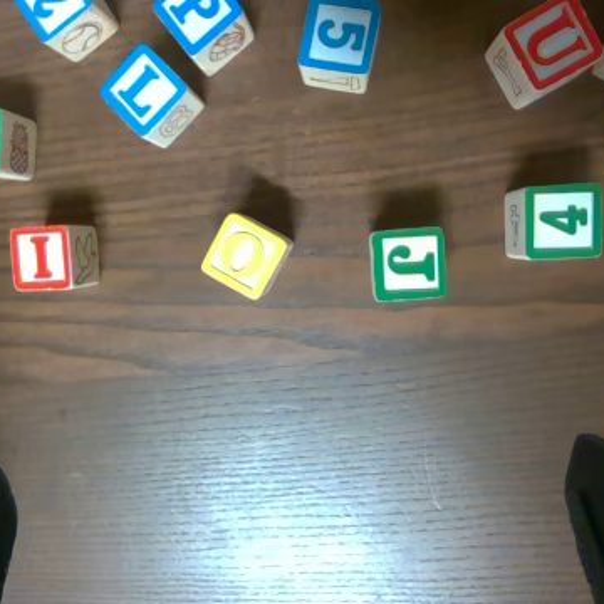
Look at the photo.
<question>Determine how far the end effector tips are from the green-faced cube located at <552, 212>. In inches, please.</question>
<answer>roughly 7.3 in</answer>
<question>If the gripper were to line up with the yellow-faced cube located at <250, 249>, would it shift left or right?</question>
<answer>left</answer>
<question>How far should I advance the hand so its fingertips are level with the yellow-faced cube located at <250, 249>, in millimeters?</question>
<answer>roughly 155 mm</answer>
